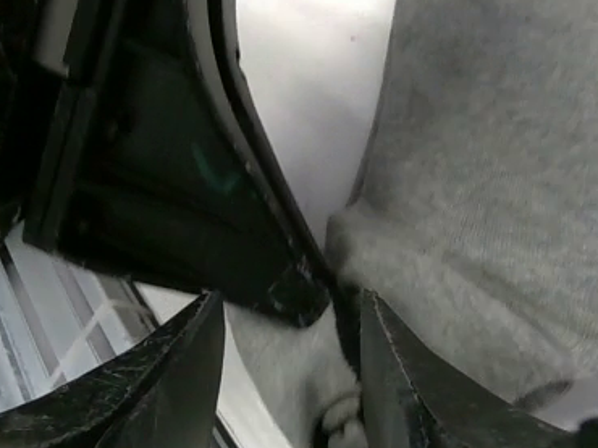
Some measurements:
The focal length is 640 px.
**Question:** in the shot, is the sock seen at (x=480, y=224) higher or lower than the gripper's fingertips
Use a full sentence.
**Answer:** The sock seen at (x=480, y=224) is higher in the shot.

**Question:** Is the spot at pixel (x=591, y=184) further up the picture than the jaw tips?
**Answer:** Yes.

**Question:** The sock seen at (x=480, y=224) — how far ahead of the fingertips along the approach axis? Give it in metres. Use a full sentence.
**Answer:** In the gripper's forward direction, the gap from the tips to the sock seen at (x=480, y=224) measures 0.041 metres.

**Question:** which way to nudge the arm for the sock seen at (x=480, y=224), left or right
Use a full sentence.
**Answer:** The side of the gripper that the sock seen at (x=480, y=224) is on is the right.

